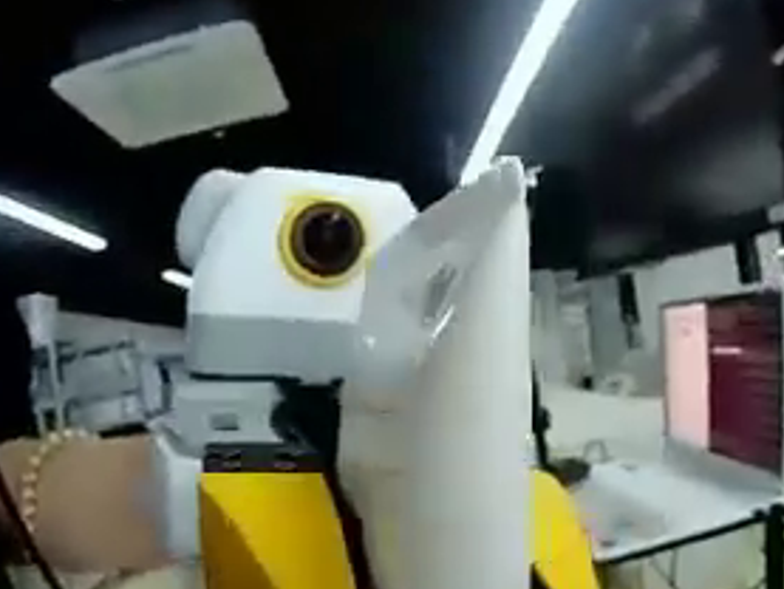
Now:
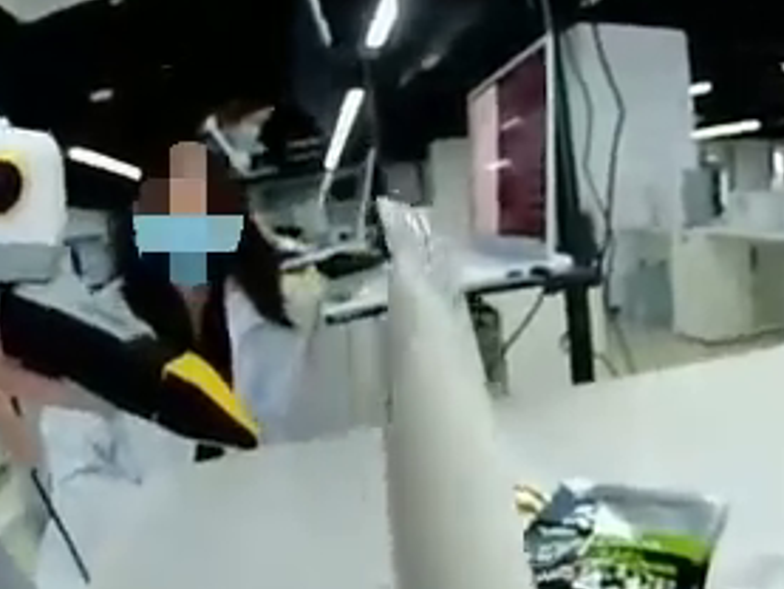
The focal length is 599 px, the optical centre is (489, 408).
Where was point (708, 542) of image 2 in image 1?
out of view
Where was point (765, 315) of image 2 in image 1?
out of view
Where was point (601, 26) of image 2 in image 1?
hidden
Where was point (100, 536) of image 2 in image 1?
out of view
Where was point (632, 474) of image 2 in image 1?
out of view
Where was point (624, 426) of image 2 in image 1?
out of view
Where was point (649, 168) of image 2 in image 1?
hidden
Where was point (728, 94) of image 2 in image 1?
out of view
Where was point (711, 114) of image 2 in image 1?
out of view
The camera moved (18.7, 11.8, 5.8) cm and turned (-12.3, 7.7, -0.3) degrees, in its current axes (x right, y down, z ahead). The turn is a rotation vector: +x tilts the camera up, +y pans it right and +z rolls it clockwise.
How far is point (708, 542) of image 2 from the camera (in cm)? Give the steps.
Match in image 1: out of view, so can't triangulate
Estimated depth ≈ 31.5 cm
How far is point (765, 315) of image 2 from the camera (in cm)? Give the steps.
Match in image 1: out of view, so can't triangulate
Estimated depth ≈ 356.7 cm
